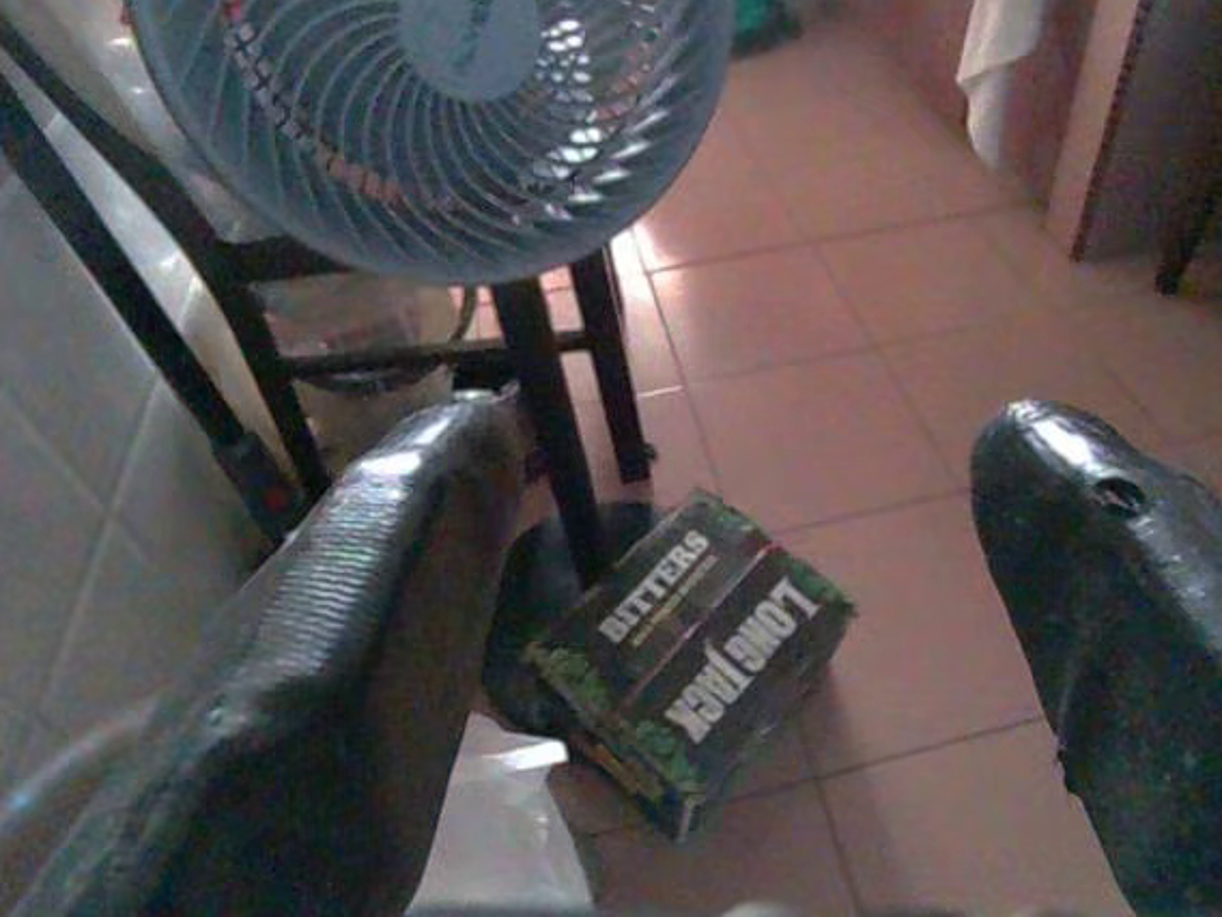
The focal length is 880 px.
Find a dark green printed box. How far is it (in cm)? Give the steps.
Location: (689, 661)
Edges: (592, 759), (776, 545)
Span in pixels = sqrt((776 - 592)^2 + (759 - 545)^2) = 282 px
True span ≈ 23.4 cm
Distance = focal length * true span / span in pixels = 880 * 23.4 / 282 = 73.0 cm
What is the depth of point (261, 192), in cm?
35.6
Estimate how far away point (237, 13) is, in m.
0.33
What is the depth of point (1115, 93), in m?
1.07
